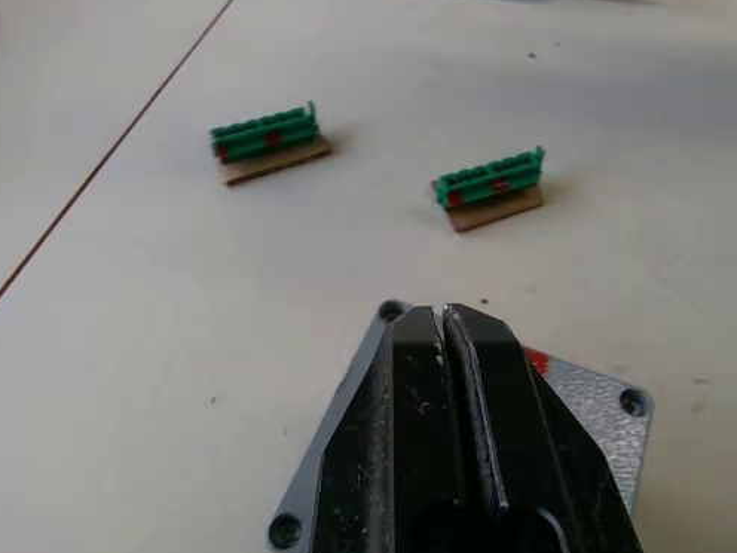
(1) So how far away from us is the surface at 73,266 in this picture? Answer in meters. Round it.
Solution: 0.23 m
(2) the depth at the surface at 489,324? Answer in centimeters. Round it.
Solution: 8 cm
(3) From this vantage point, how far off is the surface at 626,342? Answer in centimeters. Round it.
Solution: 22 cm
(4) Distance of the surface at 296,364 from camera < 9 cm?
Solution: No
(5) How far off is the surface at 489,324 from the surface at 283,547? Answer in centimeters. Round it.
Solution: 8 cm
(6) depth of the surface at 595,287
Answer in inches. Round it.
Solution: 9 in
